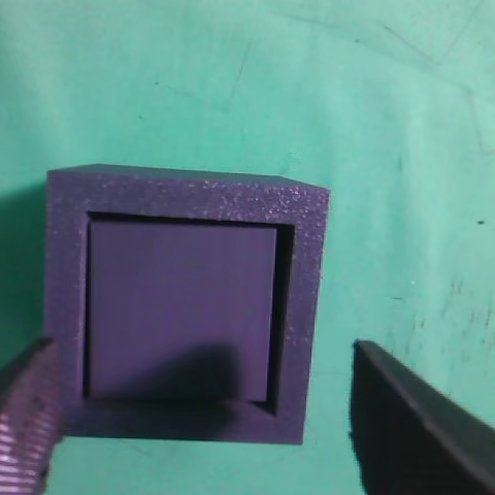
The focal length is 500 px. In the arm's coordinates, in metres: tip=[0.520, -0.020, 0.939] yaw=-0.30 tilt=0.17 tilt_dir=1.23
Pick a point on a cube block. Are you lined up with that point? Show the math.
Cube block: at (178, 309)
Where the gripper would land: (197, 284)
Error right in the image ≈ -0.006 m
Error up in the image ≈ -0.007 m
Image right, in the arm's axes = (cos(yaw), sin(yaw)) = (cos(-0.30), sin(-0.30)) = (0.955, -0.296)
Image up, in the arm's axes = (-sin(yaw), cos(yaw)) = (0.296, 0.955)
Move = error right × image right + error up × image up = -0.006 × (0.955, -0.296) + (-0.007) × (0.296, 0.955) = (-0.008, -0.005) m
New position = tip + move = (0.520, -0.020) + (-0.008, -0.005) = (0.512, -0.025) m
Length of the move = √((-0.008)² + (-0.005)²) = 0.009 m
Lined up (within 0.02 m)? 0.009 < 0.02, so yes
